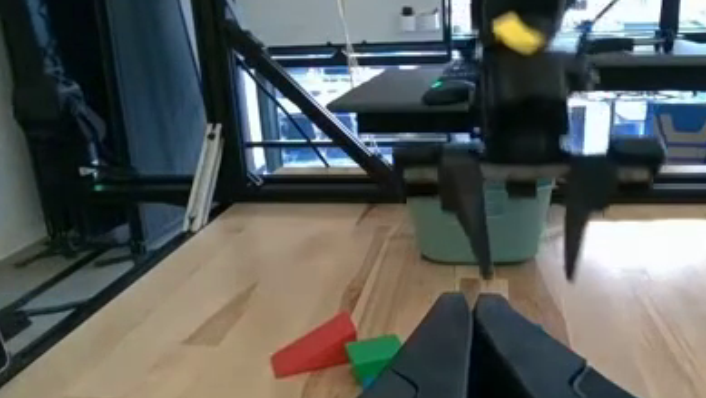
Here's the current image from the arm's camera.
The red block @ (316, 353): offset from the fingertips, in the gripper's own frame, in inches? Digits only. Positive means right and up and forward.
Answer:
[-3.3, -7.3, 10.5]
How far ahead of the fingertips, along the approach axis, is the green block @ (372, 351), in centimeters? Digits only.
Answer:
25.4
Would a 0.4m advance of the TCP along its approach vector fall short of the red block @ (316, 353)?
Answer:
No.
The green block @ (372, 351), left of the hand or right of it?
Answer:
left
